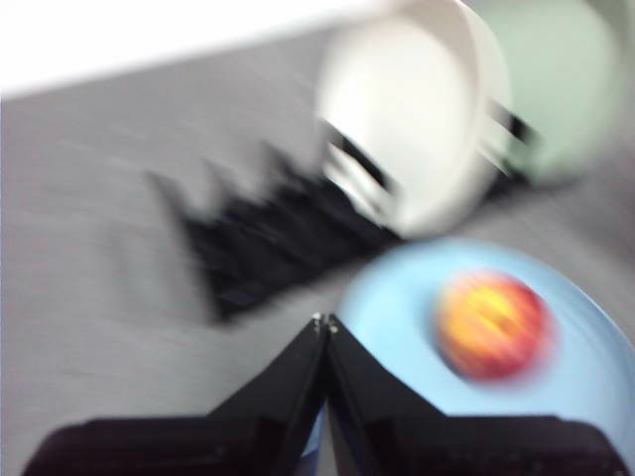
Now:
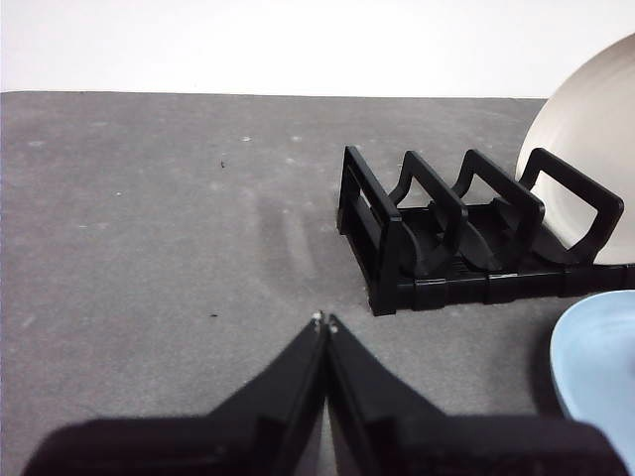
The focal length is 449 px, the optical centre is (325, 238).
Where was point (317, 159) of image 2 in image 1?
[152, 157]
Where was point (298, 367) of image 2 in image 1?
on the gripper
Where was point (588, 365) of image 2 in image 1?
[378, 327]
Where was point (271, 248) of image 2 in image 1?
[113, 284]
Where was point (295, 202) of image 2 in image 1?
[133, 221]
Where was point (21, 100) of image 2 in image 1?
out of view
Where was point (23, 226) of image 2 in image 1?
out of view
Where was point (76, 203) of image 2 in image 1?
out of view
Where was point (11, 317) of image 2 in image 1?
out of view
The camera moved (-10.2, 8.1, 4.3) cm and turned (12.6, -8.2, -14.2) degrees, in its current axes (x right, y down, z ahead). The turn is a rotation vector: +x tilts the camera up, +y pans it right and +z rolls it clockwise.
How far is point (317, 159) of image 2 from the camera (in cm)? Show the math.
Same point in image 1: (152, 157)
Lens distortion: small
With the camera's turn undone = (152, 157) rotated by (-12.6, 8.2, 14.2) degrees = (237, 227)
Parallax in x = 237 − 317 = -80 px
Pixels from centre = 237 − 325 = -88 px
Depth = (focal length × move right − pixels from centre × move ahead) / parallax = (449 × (-10.2) − (-88) × 4.3) / (-80) = (-4579.8 − (-378.4)) / (-80) = -4201.4 / (-80) = 52.5 cm
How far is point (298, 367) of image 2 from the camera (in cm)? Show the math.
Same point in image 1: it moves with the camera, so can't triangulate
Depth ≈ 9.7 cm
